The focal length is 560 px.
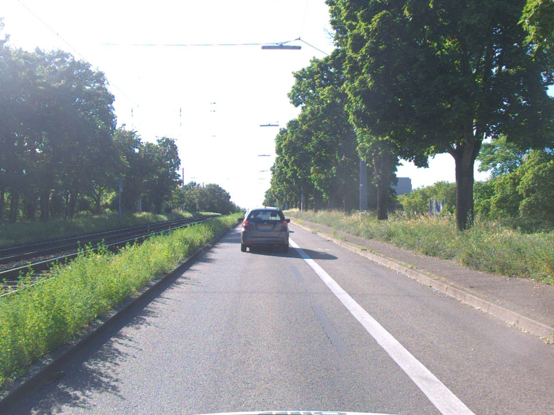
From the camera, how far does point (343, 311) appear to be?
8.43 metres

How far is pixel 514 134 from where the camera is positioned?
1632 cm

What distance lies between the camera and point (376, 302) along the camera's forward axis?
30.7 ft

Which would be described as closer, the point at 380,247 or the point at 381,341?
the point at 381,341

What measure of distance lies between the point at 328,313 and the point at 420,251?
9.88 metres

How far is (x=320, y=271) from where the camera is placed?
44.4ft

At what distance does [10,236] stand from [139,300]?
653 inches

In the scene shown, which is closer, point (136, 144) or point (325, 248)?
point (325, 248)

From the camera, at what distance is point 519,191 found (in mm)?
57406

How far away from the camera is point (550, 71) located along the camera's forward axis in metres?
17.3

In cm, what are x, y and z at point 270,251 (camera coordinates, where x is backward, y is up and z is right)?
(-1923, -145, -21)

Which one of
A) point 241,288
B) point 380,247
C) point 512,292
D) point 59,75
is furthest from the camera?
point 59,75

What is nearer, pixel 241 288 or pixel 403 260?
pixel 241 288

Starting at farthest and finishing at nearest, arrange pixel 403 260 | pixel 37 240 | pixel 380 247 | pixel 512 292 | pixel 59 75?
pixel 59 75
pixel 37 240
pixel 380 247
pixel 403 260
pixel 512 292

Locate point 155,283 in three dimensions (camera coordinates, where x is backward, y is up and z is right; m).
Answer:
(-10.02, -1.31, -2.17)

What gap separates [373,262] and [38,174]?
31662mm

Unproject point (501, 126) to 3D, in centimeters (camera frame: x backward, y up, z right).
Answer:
(-1648, 226, 659)

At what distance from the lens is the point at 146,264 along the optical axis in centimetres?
1125

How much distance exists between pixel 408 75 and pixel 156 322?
1395 centimetres

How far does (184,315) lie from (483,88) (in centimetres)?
1254

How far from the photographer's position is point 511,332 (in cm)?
727

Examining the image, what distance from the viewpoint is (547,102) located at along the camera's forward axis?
16.6 m

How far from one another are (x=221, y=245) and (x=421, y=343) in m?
16.1
